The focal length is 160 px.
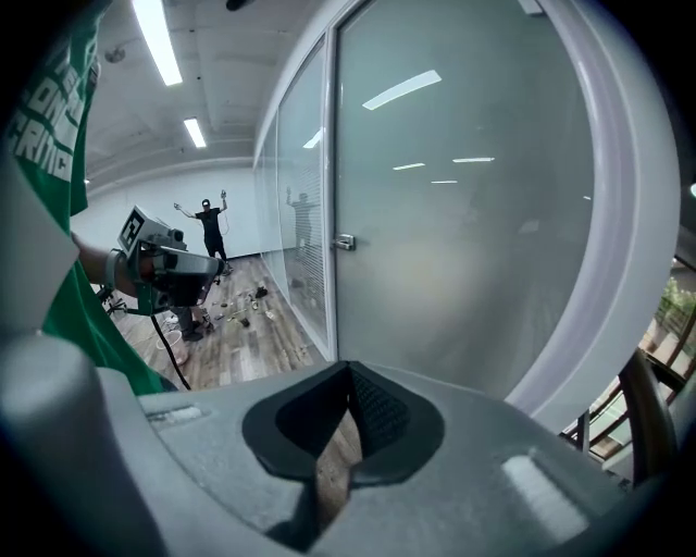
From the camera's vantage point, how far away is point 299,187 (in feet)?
3.456

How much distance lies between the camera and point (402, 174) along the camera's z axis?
43.8 centimetres

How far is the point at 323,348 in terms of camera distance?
1.350 m

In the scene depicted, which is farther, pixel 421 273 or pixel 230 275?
pixel 230 275

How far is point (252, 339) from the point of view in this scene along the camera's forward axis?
1.469 metres

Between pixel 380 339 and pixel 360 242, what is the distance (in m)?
0.440

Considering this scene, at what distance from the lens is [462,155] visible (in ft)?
0.940

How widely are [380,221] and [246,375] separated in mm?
1448

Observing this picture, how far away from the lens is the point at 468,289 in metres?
0.361

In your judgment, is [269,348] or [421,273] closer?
[421,273]

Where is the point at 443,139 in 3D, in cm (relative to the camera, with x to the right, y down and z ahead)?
(23.3, -35.2, 30.8)

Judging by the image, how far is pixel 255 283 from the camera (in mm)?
2799

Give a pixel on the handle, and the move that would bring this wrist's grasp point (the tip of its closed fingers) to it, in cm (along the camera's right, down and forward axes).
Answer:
[344, 242], offset (-2.1, -22.8, 64.3)

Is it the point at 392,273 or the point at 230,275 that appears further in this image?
the point at 230,275

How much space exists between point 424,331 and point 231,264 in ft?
16.045

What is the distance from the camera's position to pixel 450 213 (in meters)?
0.357

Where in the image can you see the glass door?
(468,218)

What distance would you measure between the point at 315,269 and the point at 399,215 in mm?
710

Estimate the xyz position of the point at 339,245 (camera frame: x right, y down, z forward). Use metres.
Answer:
(-0.050, -0.166, 0.781)
